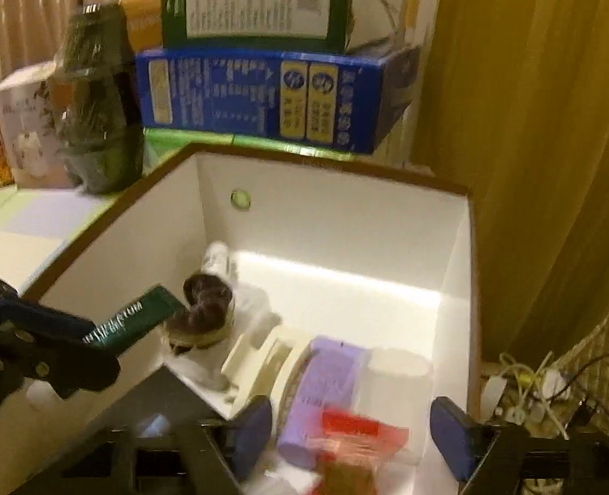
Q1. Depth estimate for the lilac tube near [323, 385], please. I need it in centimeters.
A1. Approximately 25.9 centimeters.

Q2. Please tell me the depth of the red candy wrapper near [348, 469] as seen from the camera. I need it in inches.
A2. Approximately 8.2 inches.

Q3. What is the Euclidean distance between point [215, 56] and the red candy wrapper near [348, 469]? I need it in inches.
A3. Approximately 14.7 inches.

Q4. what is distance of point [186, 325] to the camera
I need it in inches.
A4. Approximately 9.9 inches.

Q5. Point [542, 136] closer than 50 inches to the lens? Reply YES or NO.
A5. YES.

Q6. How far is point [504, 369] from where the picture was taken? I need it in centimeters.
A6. Approximately 60.7 centimeters.

